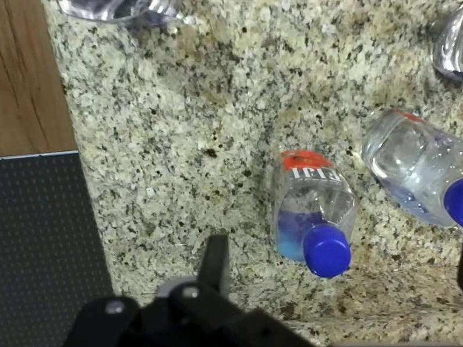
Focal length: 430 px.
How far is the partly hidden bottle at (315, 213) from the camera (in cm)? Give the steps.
Real size ≈ 6.2 cm
Endpoints: (273, 213), (355, 214)
Size in pixels = √((355 − 273)² + (214 − 213)²) = 82 px
Distance from the camera = focal length × real size ÷ size in pixels = 430 × 6.2 ÷ 82 = 32.5 cm
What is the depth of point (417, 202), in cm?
31.1
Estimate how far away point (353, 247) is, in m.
0.479
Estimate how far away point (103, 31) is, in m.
0.388
